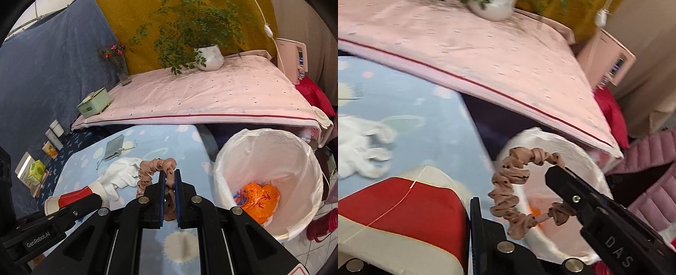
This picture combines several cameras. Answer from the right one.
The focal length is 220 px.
From where the camera sits, does the white-lined bin located at <575, 146> lie nearer than the scrunchie located at <507, 189>? -> No
From where the camera sits, does the point at <372, 274> lie nearer than the crushed red-and-cream paper cup located at <399, 225>? -> Yes
From where the camera sits, does the point at <465, 171> lie nearer than the point at <487, 133>? -> Yes
From where the camera sits, does the point at <529, 154> lie nearer than the point at <489, 232>? -> No
From where the camera sits, does the point at <370, 137> lie nearer than the point at <468, 161>? -> Yes
what's the real distance the scrunchie located at <507, 189> to the crushed red-and-cream paper cup located at <399, 225>
Tell me briefly. -> Approximately 10.4 cm.
